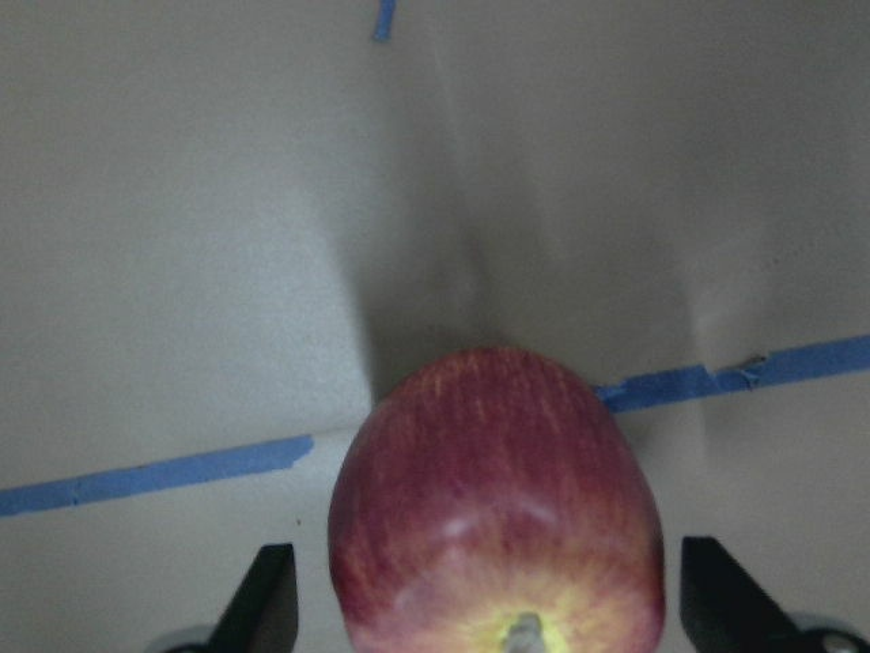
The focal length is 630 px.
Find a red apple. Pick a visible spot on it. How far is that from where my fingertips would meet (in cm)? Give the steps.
Where the fingertips would meet: at (484, 554), depth: about 16.0 cm
Red apple: at (494, 517), depth: about 11.5 cm
Forward = object depth - fingertip depth = 11.5 - 16.0 = -4.5 cm
Right of the fingertips: about -0.2 cm
Down from the fingertips: about -2.3 cm
Total distance = sqrt(forward^2 + right^2 + down^2) = sqrt((-4.5)^2 + (-0.2)^2 + (-2.3)^2) = 5.1 cm
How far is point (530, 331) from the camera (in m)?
0.164
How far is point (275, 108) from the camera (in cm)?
14.9
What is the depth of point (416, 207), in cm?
15.5
